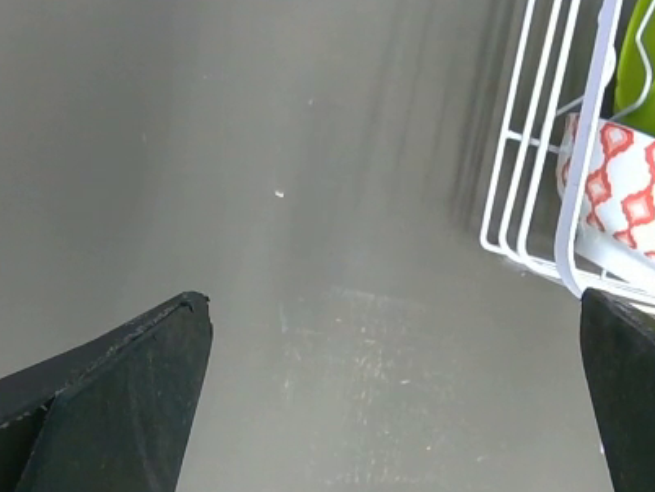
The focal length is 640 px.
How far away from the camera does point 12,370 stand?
0.951ft

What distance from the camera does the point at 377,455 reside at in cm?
33.9

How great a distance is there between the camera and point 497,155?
34.9 centimetres

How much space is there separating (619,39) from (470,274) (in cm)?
17.1

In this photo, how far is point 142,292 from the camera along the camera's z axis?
0.303m

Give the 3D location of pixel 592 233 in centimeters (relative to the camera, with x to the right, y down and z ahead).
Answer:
(12.1, -0.6, 28.1)

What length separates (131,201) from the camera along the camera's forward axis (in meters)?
0.300

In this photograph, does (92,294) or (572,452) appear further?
(572,452)

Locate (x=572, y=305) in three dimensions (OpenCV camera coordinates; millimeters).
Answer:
(146, 36, 369)

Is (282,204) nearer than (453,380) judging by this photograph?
Yes

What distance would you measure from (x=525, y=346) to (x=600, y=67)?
0.567 feet

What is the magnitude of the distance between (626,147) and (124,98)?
8.78 inches

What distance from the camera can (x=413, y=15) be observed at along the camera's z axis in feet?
1.097

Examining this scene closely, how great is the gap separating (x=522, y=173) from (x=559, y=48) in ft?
0.259

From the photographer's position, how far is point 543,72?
0.331 m

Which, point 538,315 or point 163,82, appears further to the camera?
point 538,315

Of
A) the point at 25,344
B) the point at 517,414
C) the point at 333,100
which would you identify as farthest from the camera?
the point at 517,414

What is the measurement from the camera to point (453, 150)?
34.4 centimetres

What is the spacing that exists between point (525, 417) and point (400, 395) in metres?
0.081

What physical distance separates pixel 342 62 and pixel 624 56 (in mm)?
147

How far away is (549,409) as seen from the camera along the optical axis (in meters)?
0.367

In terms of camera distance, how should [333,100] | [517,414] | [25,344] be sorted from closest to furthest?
[25,344], [333,100], [517,414]

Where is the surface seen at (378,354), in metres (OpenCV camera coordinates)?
(0.027, 0.057, 0.337)
